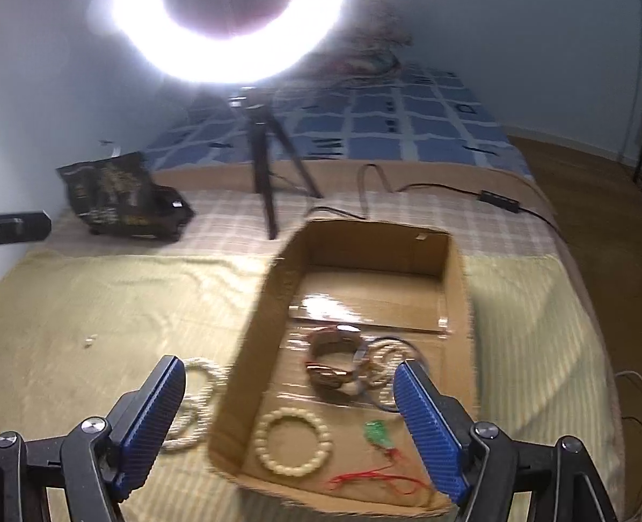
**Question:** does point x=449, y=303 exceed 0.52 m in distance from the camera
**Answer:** no

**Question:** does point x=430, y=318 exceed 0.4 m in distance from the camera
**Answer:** no

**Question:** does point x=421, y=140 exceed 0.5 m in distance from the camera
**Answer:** yes

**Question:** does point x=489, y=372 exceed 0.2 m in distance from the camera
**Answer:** yes

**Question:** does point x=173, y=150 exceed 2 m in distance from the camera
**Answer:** no

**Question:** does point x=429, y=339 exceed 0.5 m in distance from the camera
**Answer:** no

